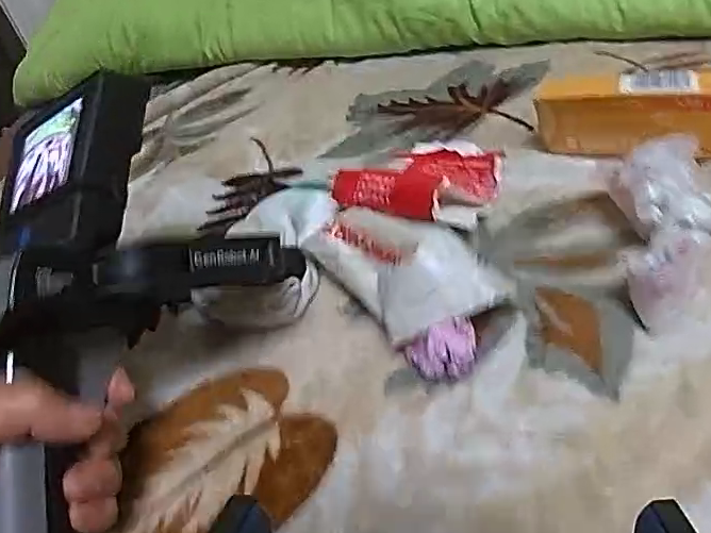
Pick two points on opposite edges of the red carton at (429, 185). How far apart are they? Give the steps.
Real span: about 9.2 cm
Opposite edges: (330, 185), (499, 185)
Span in pixels = 499 - 330 = 169 px
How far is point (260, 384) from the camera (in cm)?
31.2
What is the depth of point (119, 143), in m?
0.23
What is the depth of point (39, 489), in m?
0.21
